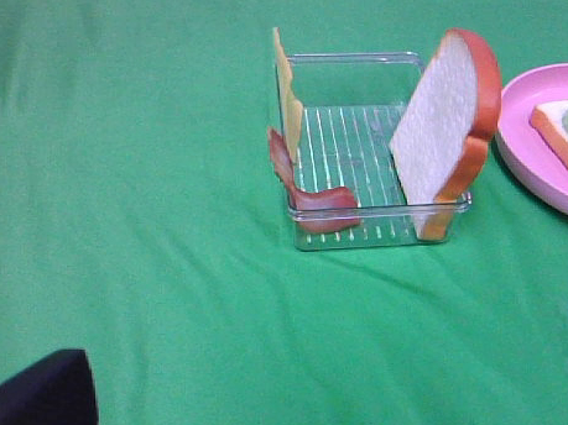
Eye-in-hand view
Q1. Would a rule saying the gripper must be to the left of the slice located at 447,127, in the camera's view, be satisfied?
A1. yes

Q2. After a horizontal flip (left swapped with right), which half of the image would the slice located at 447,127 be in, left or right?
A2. left

